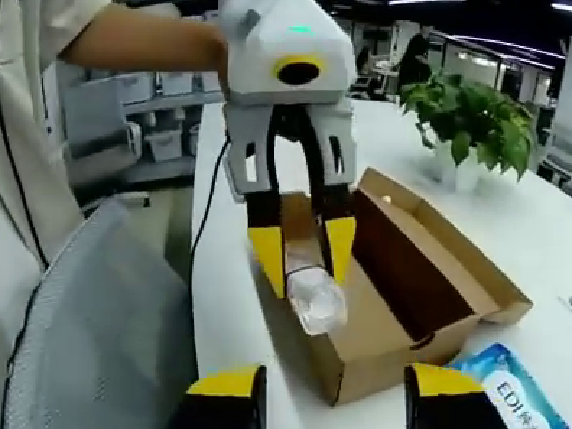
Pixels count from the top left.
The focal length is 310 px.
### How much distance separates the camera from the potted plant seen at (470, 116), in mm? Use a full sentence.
By my estimate, the potted plant seen at (470, 116) is 566 millimetres from the camera.

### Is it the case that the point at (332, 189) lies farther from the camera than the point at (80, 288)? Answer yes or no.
no

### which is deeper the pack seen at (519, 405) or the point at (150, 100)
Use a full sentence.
Comparing the point at (150, 100) and the pack seen at (519, 405), the more distant object is the point at (150, 100).

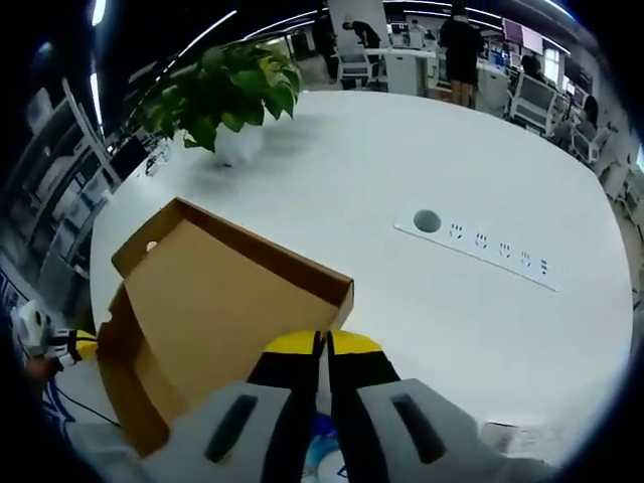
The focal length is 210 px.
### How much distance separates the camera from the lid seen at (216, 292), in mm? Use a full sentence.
By my estimate, the lid seen at (216, 292) is 184 millimetres from the camera.

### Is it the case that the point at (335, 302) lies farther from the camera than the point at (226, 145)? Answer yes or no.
no

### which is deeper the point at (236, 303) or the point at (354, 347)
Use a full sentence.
Comparing the point at (354, 347) and the point at (236, 303), the more distant object is the point at (236, 303).

